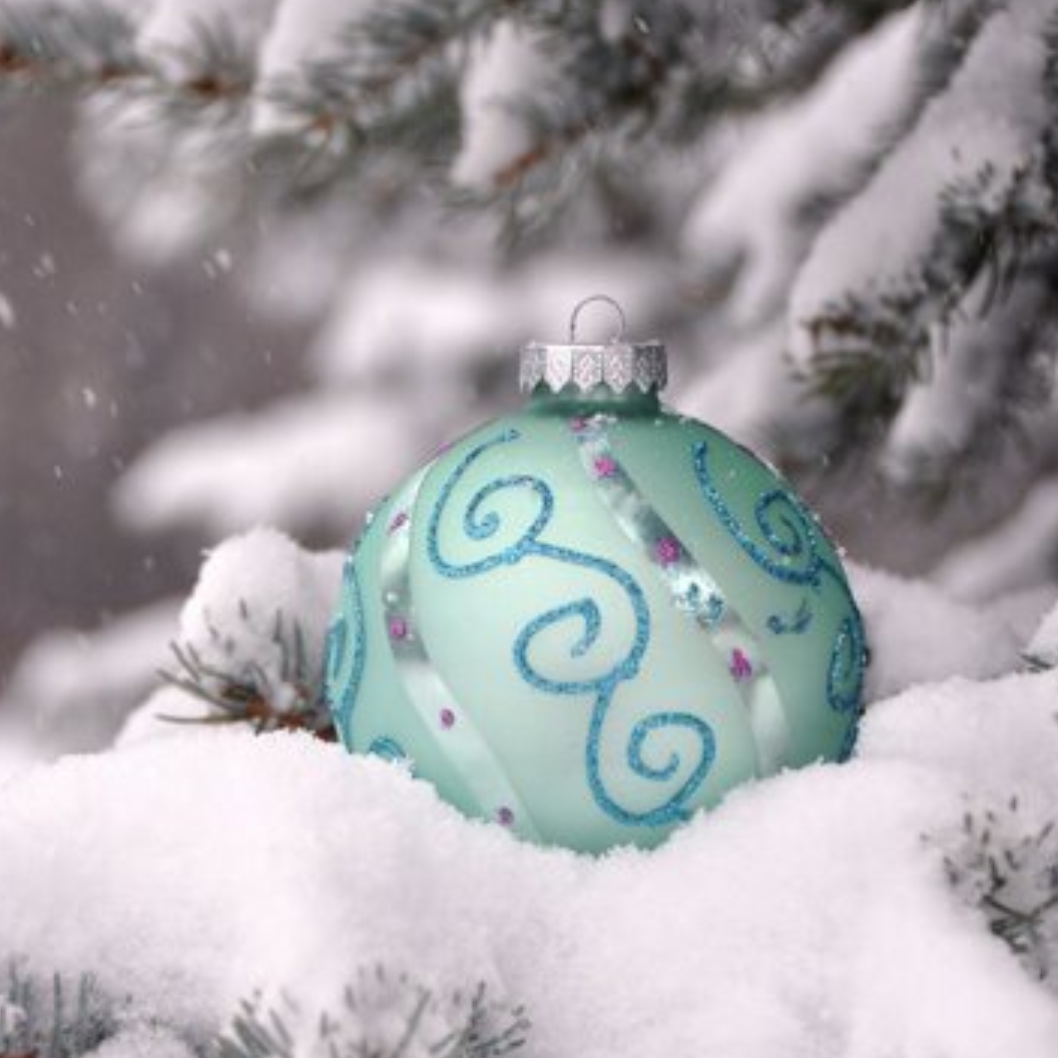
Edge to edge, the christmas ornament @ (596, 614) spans 0.083 m.
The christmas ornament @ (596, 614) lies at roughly 0.482 m from the camera.
